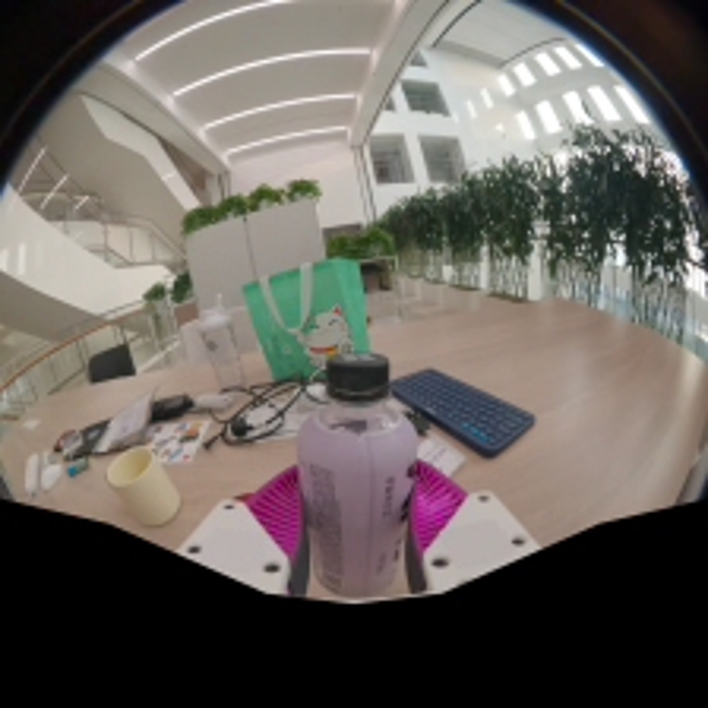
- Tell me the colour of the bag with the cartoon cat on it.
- The bag is green.
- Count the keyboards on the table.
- One keyboard
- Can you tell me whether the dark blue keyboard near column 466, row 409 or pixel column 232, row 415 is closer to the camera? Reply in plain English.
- the dark blue keyboard near column 466, row 409
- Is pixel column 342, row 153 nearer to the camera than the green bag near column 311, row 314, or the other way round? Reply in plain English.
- The green bag near column 311, row 314, it seems.
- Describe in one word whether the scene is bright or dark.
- Bright
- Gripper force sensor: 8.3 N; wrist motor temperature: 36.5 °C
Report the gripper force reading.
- 8.3 N
